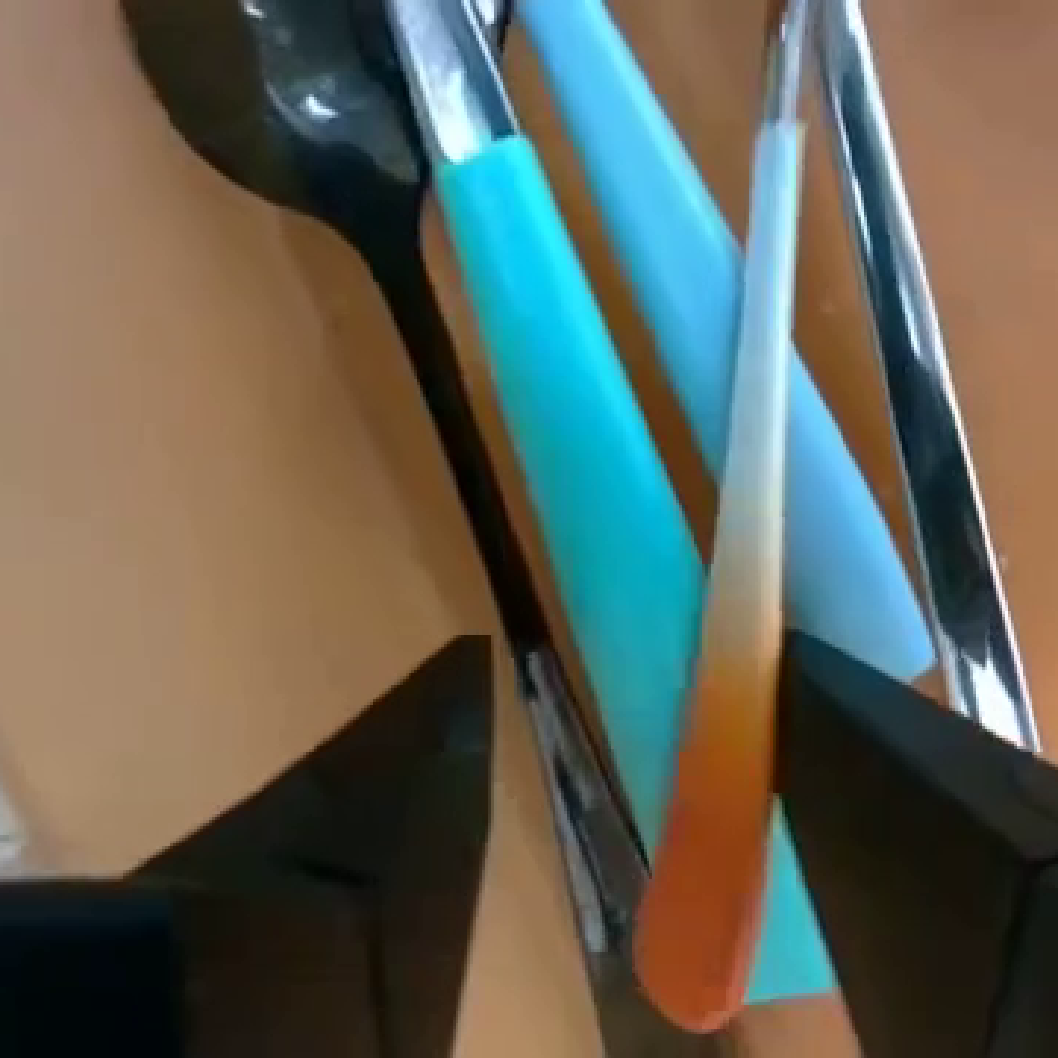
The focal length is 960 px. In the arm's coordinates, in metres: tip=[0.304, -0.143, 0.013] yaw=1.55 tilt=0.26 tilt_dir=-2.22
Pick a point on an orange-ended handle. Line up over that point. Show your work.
Orange-ended handle: pixel (736, 739)
Spot straight below the gripper: (649, 685)
Gap right in the image ≈ 0.010 m
Gap up in the image ≈ -0.002 m
Image right, in the arm's axes = (cos(yaw), sin(yaw)) = (cos(1.55), sin(1.55)) = (0.021, 1.000)
Image up, in the arm's axes = (-sin(yaw), cos(yaw)) = (-1.000, 0.021)
Move = gap right × image right + gap up × image up = 0.010 × (0.021, 1.000) + (-0.002) × (-1.000, 0.021) = (0.002, 0.010) m
Goal = tip + move = (0.304, -0.143) + (0.002, 0.010) = (0.306, -0.133) m
Distance to move = √(0.002² + 0.010²) = 0.010 m
Lined up to begin with (within 0.02 m)? 0.010 < 0.02, so yes
